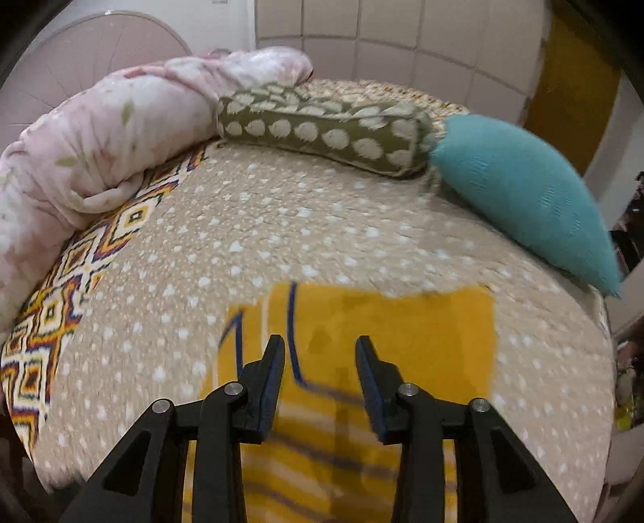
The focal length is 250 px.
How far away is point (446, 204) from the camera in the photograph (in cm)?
32.9

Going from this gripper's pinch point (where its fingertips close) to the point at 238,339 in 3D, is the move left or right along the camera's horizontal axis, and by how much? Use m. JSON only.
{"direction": "left", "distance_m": 0.064}

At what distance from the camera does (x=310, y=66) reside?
2.539 ft

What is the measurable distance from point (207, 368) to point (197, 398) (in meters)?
0.031

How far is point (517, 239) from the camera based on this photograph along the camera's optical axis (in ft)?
0.900

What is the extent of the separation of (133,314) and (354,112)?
41.4 cm

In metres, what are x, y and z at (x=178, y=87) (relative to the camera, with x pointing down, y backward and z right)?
(-0.365, -0.312, -0.268)

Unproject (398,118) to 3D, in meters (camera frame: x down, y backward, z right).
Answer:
(-0.227, -0.288, 0.115)

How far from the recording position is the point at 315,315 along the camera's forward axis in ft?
0.640

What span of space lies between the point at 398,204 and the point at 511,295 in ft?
0.664

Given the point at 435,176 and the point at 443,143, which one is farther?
the point at 435,176

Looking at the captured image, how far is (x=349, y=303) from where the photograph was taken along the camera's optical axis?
0.671ft

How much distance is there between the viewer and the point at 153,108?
28.8 cm

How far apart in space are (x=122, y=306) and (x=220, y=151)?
357 millimetres

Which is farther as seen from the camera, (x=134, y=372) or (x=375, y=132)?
(x=375, y=132)

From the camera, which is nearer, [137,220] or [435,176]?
[137,220]

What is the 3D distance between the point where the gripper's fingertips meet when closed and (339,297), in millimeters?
81

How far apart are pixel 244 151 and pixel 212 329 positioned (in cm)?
35.8

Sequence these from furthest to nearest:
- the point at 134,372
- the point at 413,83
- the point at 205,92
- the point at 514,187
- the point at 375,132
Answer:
the point at 413,83, the point at 205,92, the point at 375,132, the point at 514,187, the point at 134,372

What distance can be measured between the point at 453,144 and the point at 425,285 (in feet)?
0.633

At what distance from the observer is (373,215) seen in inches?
12.60

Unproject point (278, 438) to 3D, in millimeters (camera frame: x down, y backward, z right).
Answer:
(103, -132, -25)

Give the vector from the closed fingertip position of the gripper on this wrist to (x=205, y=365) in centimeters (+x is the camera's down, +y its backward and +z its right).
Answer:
(4.6, -7.4, -10.5)

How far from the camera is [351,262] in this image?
27.8 cm

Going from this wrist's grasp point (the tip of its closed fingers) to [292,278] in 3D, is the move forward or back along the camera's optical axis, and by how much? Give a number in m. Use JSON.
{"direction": "forward", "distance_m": 0.134}

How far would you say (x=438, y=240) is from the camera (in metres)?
0.295

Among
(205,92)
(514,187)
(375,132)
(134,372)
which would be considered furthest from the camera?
(205,92)
